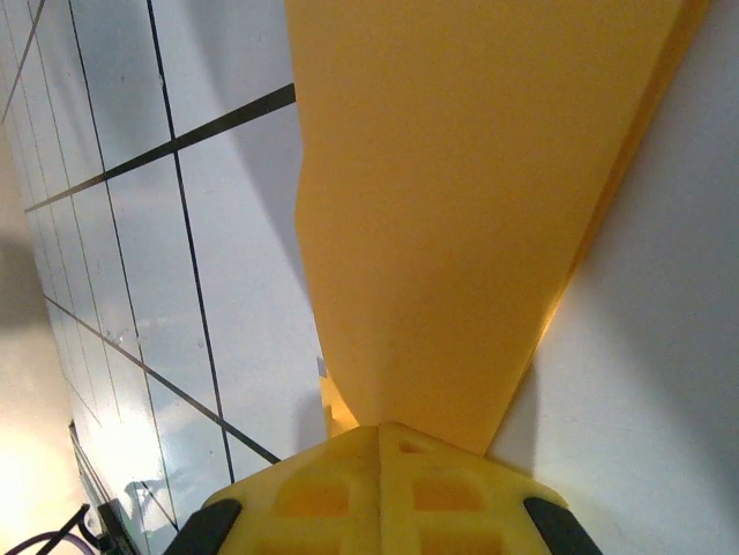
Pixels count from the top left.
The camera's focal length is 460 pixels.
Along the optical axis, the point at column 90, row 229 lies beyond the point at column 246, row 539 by 8.6 inches.
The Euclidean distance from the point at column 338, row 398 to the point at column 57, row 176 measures 12.8 inches.
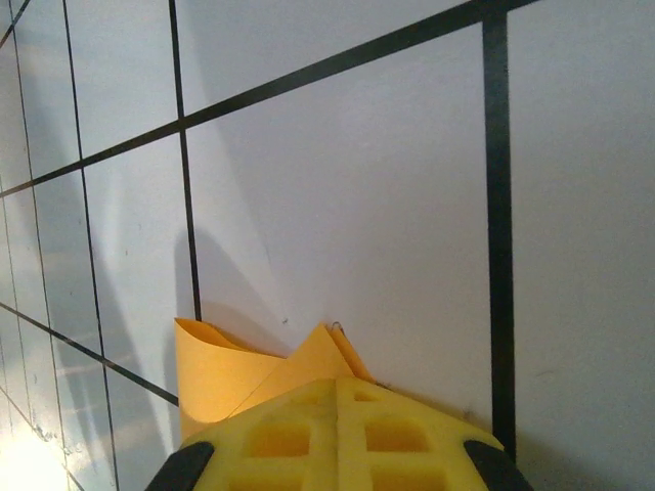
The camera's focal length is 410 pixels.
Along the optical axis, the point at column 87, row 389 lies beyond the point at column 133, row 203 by 2.7 inches.
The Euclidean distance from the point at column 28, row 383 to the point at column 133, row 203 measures 11.1 inches.
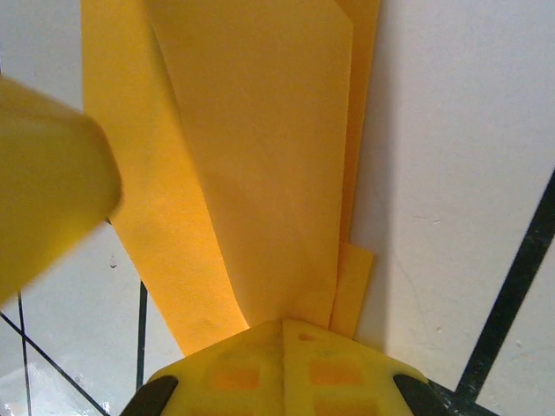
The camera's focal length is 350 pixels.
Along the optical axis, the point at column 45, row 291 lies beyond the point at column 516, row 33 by 4.4 inches.
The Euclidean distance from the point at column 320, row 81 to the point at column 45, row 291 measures 6.7 inches.
